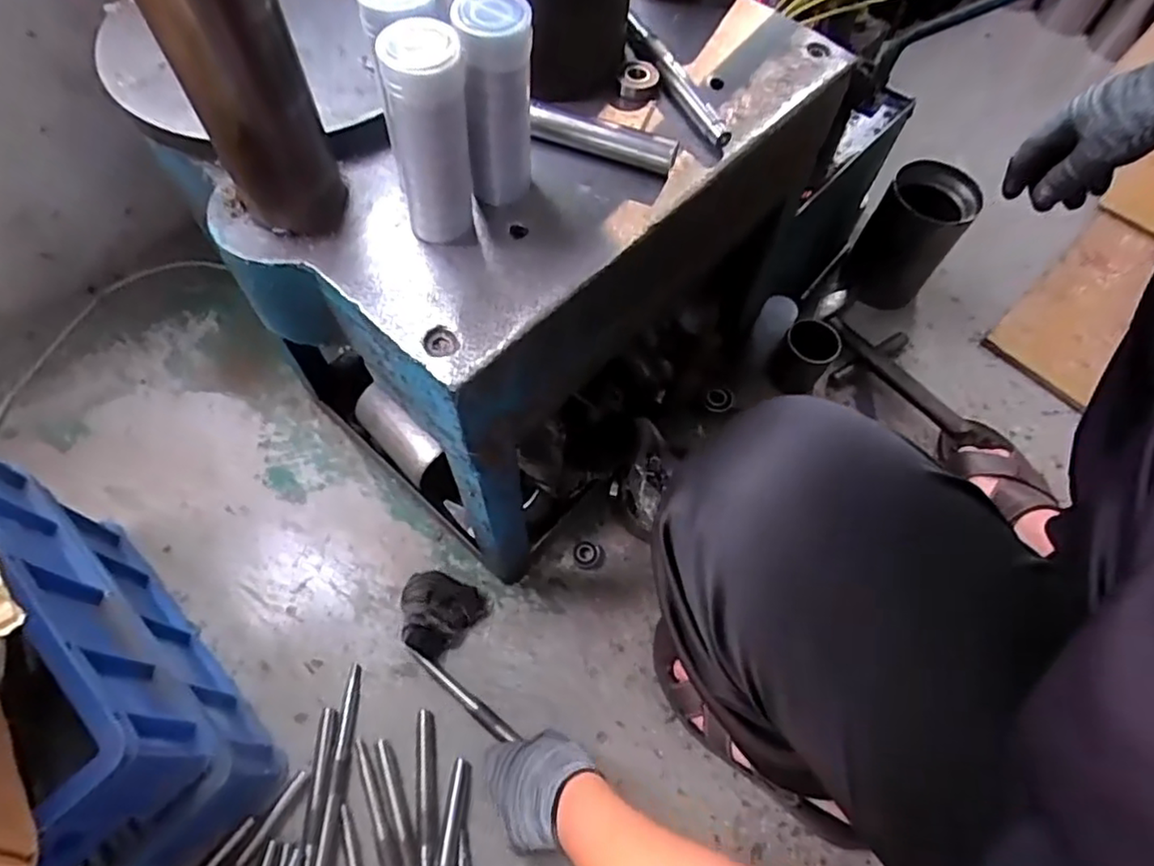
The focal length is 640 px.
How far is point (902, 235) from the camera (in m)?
0.873
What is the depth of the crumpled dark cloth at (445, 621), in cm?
72.8
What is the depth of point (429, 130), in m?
0.356
